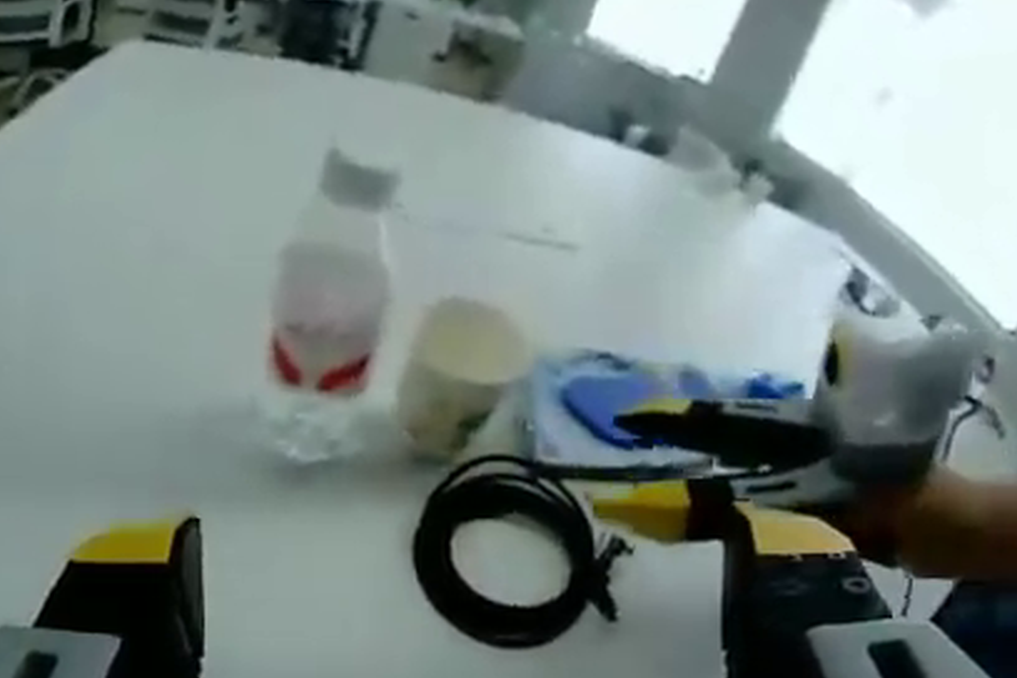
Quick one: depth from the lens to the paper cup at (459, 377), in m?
0.264 meters
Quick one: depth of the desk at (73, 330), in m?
0.290 meters
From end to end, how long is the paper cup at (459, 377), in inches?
3.6 inches
